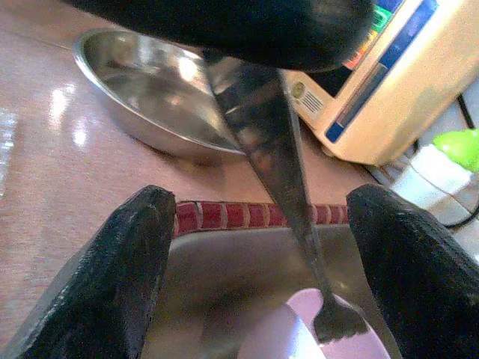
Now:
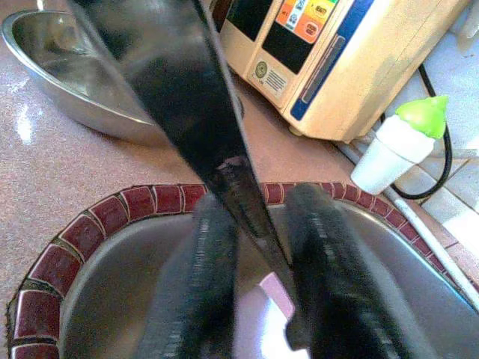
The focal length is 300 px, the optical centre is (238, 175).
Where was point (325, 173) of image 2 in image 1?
hidden
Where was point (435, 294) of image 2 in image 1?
hidden
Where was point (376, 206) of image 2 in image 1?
hidden
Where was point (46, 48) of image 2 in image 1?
[106, 63]
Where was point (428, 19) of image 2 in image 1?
[473, 51]
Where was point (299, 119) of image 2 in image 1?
[333, 141]
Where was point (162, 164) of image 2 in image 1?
[205, 181]
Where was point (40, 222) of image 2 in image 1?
hidden
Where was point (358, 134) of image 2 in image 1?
[390, 159]
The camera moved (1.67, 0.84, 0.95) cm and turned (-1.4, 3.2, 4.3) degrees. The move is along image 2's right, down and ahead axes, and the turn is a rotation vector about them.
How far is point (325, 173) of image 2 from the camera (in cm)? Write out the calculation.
In image 1: hidden, so can't triangulate
Estimated depth: about 32.2 cm
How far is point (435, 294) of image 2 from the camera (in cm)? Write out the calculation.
In image 1: hidden, so can't triangulate
Estimated depth: about 27.4 cm
